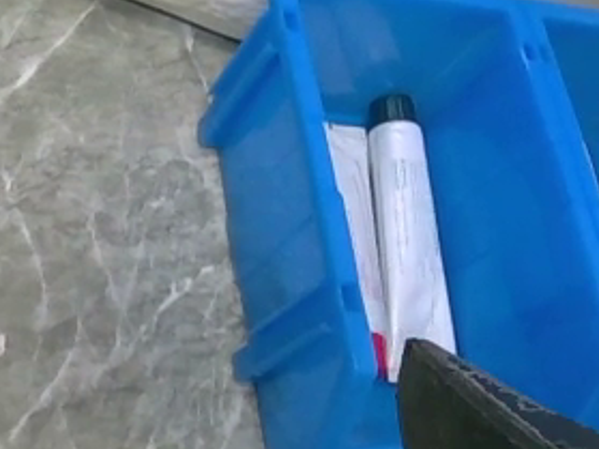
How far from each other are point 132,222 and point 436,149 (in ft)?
0.63

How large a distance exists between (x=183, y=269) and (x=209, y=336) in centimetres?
3.8

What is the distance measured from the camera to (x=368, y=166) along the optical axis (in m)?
0.51

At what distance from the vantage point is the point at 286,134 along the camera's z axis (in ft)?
1.30

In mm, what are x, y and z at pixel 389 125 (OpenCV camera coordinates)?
(52, -58, 511)

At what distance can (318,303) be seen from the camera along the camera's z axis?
1.166 feet

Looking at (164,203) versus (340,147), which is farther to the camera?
(340,147)

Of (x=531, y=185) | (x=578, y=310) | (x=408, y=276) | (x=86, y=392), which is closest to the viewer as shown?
(x=86, y=392)

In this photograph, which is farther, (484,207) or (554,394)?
(484,207)

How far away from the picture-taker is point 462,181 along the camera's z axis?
1.633 ft

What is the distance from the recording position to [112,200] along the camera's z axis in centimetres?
43.7

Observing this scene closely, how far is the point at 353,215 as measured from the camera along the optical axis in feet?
1.55

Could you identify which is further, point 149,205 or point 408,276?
point 408,276

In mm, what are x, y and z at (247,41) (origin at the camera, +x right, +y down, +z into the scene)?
(-26, -89, 415)

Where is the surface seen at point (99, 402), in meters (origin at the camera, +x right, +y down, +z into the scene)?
(-0.095, 0.085, 0.390)

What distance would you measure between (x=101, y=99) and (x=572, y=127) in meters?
0.25

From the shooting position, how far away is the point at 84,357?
0.40 metres

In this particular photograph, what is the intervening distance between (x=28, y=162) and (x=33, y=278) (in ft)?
0.21

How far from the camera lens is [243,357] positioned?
0.42 metres

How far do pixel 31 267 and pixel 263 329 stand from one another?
0.12 m

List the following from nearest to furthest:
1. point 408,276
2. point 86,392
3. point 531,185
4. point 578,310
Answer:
1. point 86,392
2. point 578,310
3. point 531,185
4. point 408,276

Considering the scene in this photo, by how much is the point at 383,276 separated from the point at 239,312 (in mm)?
88

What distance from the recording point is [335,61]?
478 mm
